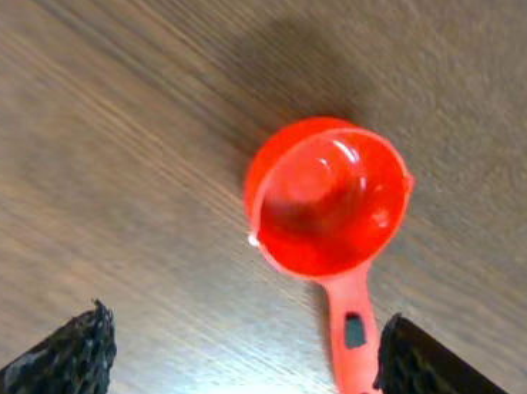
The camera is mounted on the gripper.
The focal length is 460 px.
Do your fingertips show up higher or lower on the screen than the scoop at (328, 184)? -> Lower.
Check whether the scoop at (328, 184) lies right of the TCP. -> Yep.
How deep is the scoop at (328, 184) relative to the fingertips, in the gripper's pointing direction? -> 9.3 cm.
